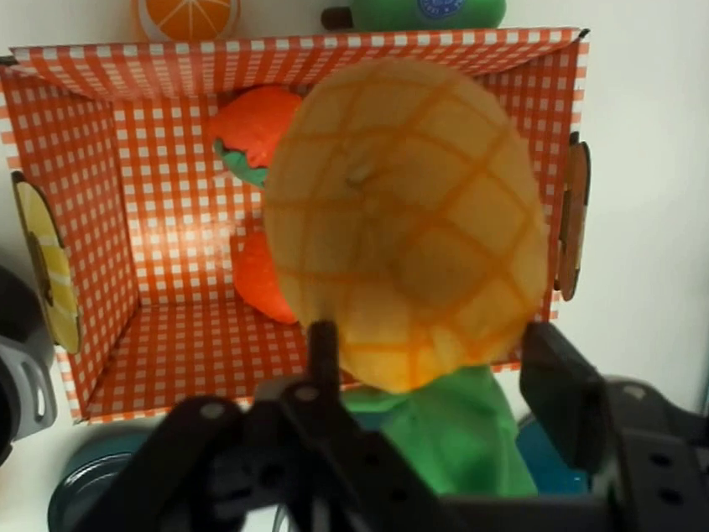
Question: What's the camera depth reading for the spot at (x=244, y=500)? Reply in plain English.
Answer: Along the camera's viewing axis, the spot at (x=244, y=500) is 0.116 m out.

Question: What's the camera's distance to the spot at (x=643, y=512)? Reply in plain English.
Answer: The depth at the spot at (x=643, y=512) is 0.086 m.

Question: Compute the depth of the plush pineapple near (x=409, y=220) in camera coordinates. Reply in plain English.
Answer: The estimated depth of the plush pineapple near (x=409, y=220) from the camera is 0.157 m.

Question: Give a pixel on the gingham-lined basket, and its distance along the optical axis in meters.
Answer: (x=88, y=169), 0.317 m

